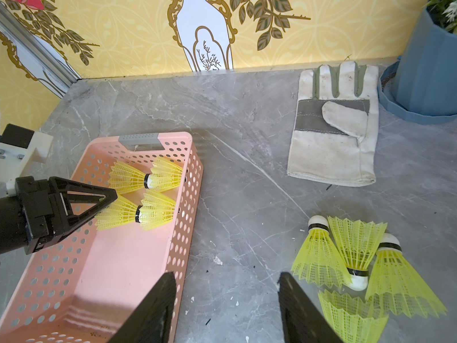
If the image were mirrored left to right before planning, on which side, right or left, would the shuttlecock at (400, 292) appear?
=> left
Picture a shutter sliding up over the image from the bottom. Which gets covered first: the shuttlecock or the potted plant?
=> the shuttlecock
